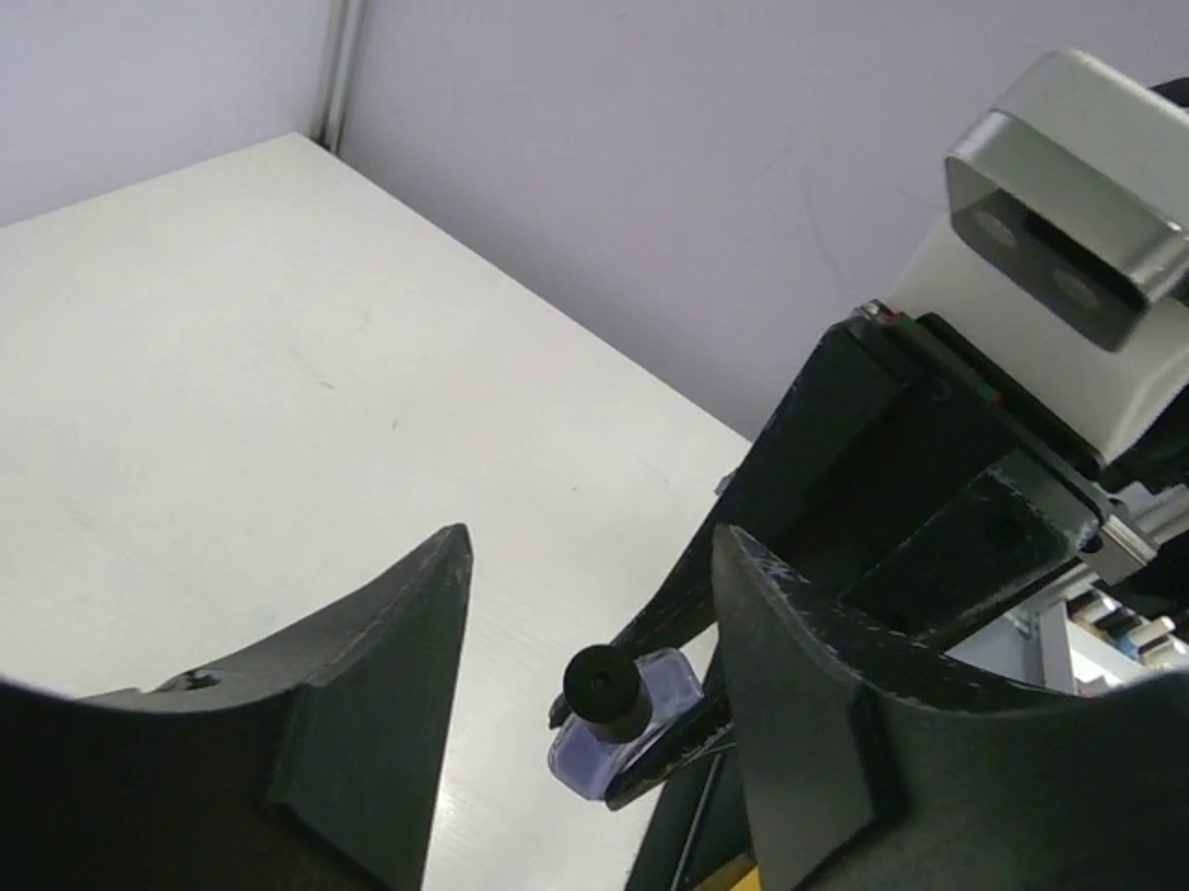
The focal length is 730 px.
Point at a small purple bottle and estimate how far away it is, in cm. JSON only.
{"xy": [625, 700], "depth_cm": 14.4}
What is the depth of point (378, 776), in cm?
8.9
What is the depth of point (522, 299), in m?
0.824
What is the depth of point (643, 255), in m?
0.817
